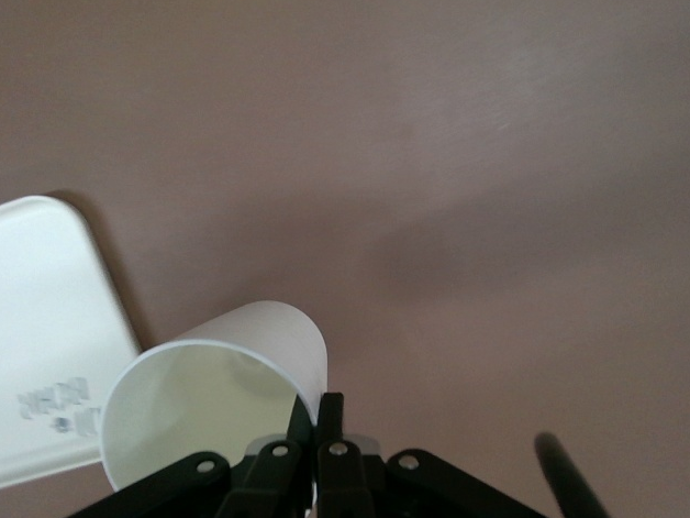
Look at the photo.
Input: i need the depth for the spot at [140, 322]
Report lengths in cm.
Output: 34.2 cm
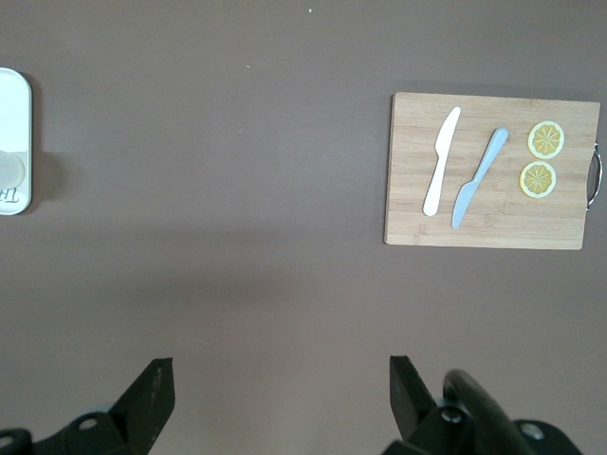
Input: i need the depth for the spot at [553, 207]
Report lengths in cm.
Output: 59.5 cm
